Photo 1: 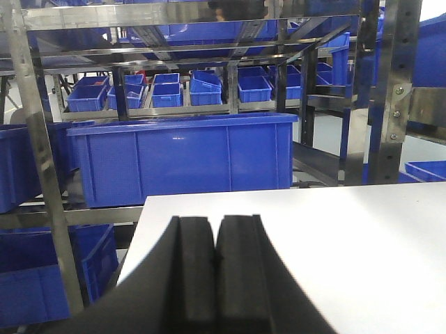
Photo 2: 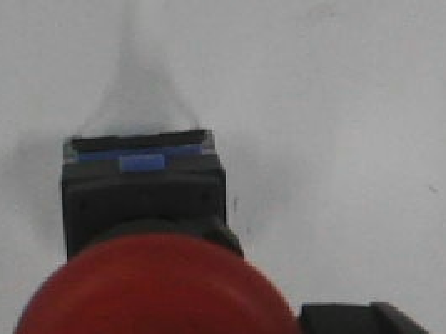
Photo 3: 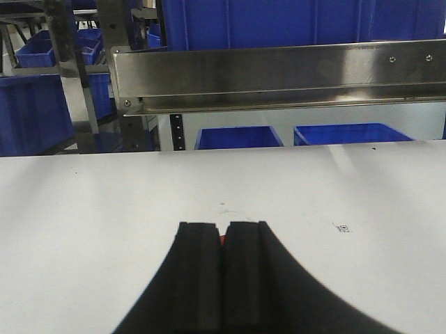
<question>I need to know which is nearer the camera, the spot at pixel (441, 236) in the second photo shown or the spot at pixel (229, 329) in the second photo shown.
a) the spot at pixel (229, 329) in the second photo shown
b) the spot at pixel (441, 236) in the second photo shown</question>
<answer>a) the spot at pixel (229, 329) in the second photo shown</answer>
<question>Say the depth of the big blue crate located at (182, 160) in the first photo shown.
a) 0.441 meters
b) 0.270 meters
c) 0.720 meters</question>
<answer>c) 0.720 meters</answer>
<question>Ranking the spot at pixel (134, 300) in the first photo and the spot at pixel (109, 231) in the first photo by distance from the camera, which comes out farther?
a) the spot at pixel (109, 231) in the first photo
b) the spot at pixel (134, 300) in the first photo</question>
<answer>a) the spot at pixel (109, 231) in the first photo</answer>
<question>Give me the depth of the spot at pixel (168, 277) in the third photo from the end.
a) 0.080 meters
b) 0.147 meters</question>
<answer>a) 0.080 meters</answer>
